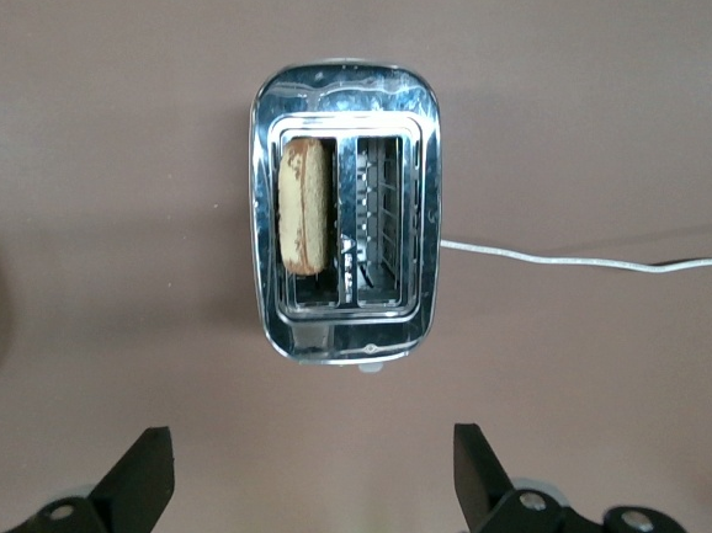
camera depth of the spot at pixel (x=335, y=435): 63cm.
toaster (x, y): (x=345, y=331)
